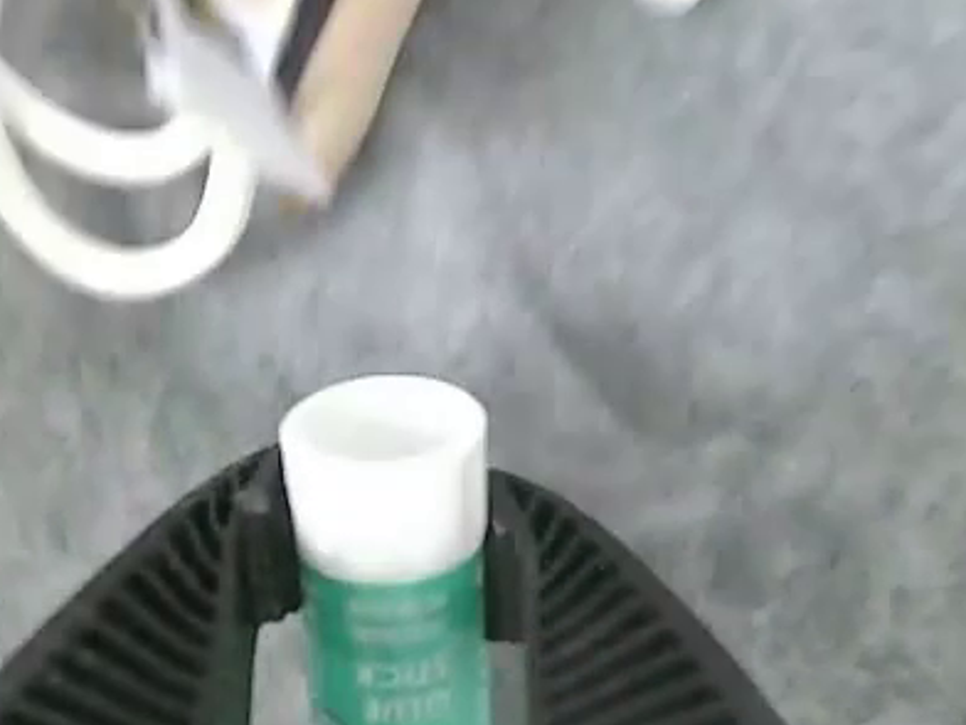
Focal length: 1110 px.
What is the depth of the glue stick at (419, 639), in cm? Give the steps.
True size ≈ 1.9 cm
Edge pixels: (309, 643), (484, 638)
Size in the image = √((484 - 309)² + (643 - 638)²) = 175 px
Distance = focal length × true size / size in the image = 1110 × 1.9 / 175 = 12.1 cm
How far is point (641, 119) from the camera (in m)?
0.159
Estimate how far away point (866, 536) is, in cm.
16.4
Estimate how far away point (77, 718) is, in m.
0.089
